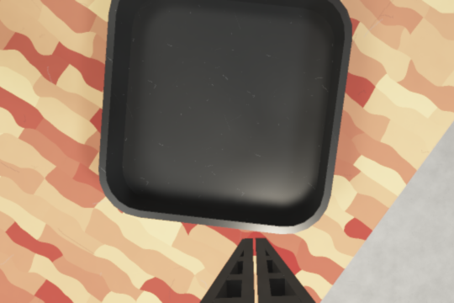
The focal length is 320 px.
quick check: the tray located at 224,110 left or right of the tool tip left
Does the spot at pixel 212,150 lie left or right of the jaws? left
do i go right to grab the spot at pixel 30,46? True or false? false
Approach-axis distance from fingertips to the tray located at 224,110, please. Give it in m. approx. 0.126 meters
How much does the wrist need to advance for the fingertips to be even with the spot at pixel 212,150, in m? approx. 0.127 meters
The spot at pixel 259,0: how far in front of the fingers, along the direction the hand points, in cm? approx. 12.0 centimeters
